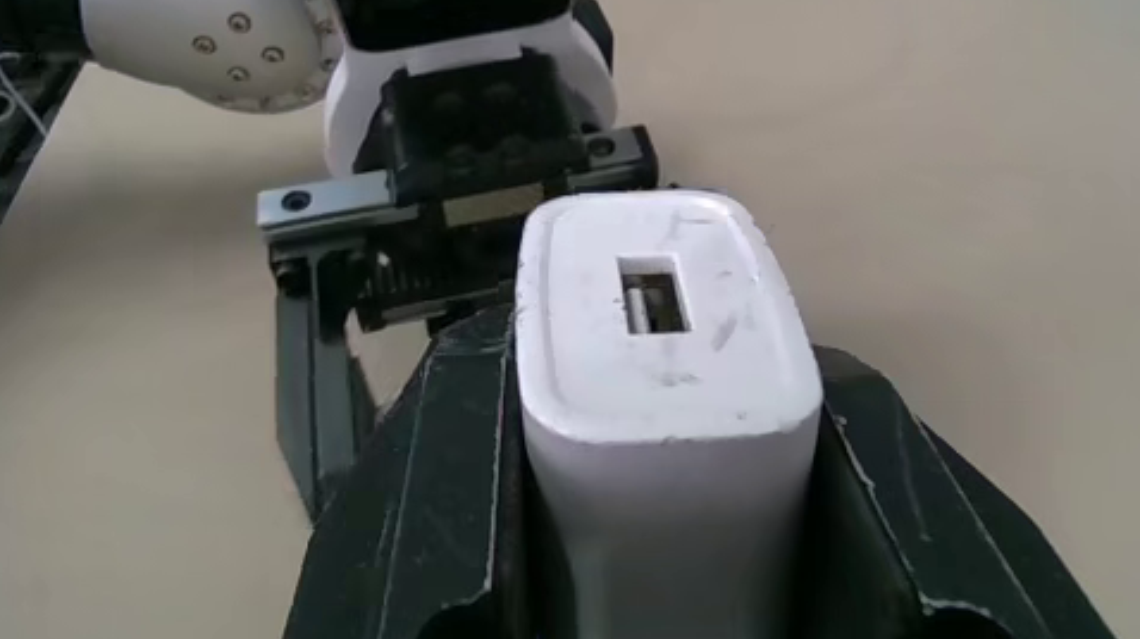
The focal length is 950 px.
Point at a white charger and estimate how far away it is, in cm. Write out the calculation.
Position in the image: (666, 375)
Edge pixels: (544, 499), (802, 495)
Size in the image = √((802 - 544)² + (499 - 495)²) = 258 px
Real size ≈ 1.9 cm
Distance = focal length · real size / size in the image = 950 · 1.9 / 258 = 7.0 cm
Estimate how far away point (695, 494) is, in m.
0.066
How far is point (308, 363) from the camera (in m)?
0.159
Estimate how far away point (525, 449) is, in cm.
7.0
